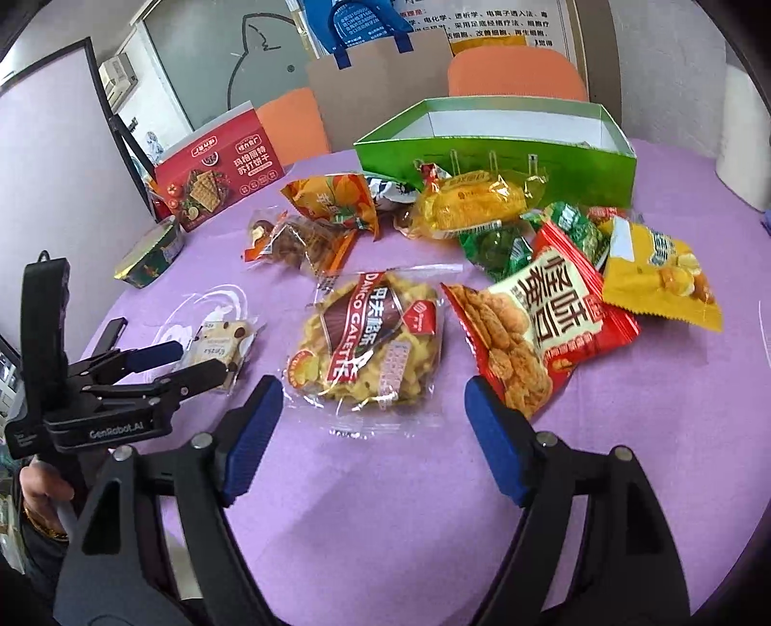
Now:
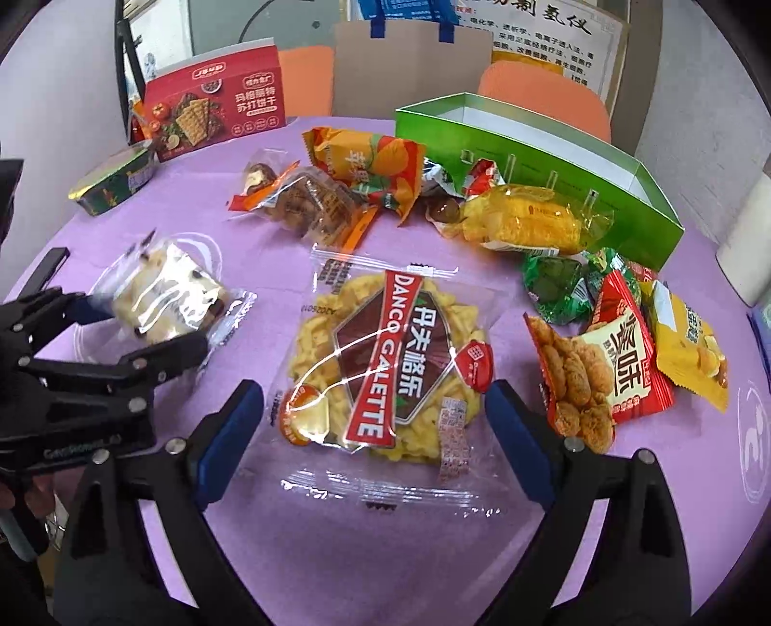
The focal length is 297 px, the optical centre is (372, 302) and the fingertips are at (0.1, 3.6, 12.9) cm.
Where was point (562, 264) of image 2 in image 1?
[498, 233]
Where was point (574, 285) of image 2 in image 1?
[511, 247]
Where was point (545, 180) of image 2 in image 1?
[488, 162]
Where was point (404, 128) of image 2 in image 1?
[365, 157]
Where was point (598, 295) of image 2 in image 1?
[531, 249]
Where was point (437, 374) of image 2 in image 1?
[389, 330]
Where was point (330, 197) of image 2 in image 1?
[310, 235]
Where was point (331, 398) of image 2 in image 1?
[320, 359]
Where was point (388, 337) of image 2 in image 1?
[355, 312]
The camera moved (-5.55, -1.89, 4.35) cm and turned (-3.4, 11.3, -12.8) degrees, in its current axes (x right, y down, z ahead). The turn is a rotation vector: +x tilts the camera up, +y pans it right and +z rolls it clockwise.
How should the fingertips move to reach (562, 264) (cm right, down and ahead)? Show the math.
In image 1: (498, 233)
Lens distortion: too large to triangulate
Estimated depth: about 14.9 cm
Right of the camera: about 11.3 cm
Down from the camera: about -2.3 cm
From the fingertips = (right, down, depth) - fingertips = (11.3, -2.3, 14.9) - (0.1, 3.6, 12.9) = (11.2, -5.9, 2.0) cm
Between the fingers? no
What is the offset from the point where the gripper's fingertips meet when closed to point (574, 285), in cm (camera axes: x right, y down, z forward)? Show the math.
In image 1: (511, 247)
Lens distortion: too large to triangulate
Estimated depth: about 14.1 cm
Right of the camera: about 11.5 cm
Down from the camera: about -1.0 cm
From the fingertips = (right, down, depth) - fingertips = (11.5, -1.0, 14.1) - (0.1, 3.6, 12.9) = (11.4, -4.6, 1.2) cm
Between the fingers? no
